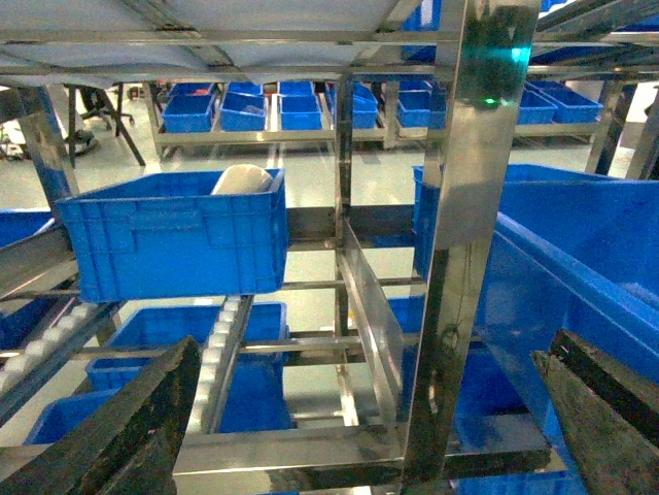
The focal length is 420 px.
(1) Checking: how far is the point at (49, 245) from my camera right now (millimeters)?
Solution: 914 millimeters
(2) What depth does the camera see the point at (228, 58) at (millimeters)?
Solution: 572 millimeters
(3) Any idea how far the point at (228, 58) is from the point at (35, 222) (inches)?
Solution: 31.6 inches
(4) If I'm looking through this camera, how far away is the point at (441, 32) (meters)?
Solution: 0.230 meters
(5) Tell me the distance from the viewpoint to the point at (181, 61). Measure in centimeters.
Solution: 55.1 centimeters
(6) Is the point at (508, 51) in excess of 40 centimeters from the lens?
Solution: no
